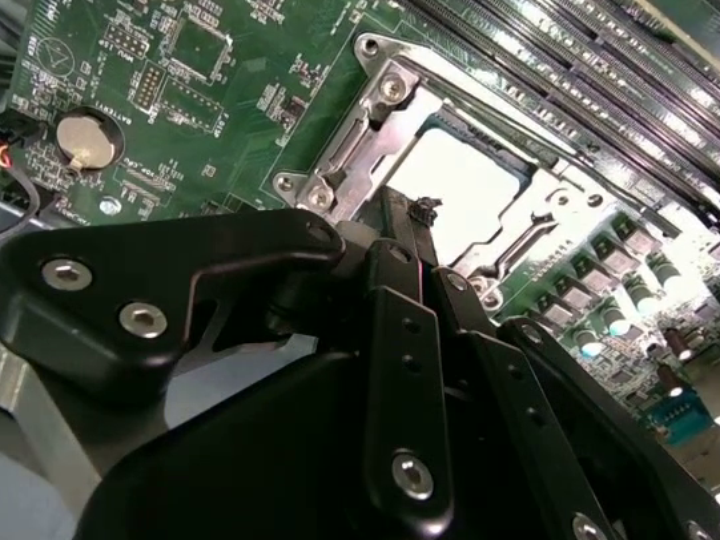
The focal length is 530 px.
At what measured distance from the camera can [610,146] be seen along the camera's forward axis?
0.17 meters

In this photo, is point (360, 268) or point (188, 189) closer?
point (360, 268)

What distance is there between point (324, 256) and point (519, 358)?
0.04 metres

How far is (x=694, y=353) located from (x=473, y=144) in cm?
13.9

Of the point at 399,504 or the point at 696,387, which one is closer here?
the point at 399,504

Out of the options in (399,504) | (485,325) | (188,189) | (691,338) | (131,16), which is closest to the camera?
(399,504)

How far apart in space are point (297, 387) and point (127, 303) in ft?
0.09

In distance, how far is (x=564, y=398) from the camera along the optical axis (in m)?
0.10

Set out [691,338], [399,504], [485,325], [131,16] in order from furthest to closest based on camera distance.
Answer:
[691,338] → [131,16] → [485,325] → [399,504]

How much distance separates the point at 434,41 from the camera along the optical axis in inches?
6.16

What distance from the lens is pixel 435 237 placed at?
7.41 inches

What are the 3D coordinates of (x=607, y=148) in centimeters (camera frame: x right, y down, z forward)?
(8.0, -4.0, 16.9)

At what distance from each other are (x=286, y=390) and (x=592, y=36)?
0.448ft

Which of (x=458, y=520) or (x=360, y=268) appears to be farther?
(x=360, y=268)

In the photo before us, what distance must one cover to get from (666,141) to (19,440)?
185 mm

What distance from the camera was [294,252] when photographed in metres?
0.10

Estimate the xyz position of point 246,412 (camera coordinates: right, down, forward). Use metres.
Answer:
(-0.015, 0.019, 0.071)

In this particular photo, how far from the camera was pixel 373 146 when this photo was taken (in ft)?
0.56

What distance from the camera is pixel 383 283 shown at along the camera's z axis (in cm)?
10.6

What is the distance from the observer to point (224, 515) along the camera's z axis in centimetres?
5.8

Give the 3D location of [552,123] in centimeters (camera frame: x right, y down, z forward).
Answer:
(6.2, -4.8, 16.8)

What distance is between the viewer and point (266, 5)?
15.4 centimetres

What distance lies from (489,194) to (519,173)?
0.48 inches
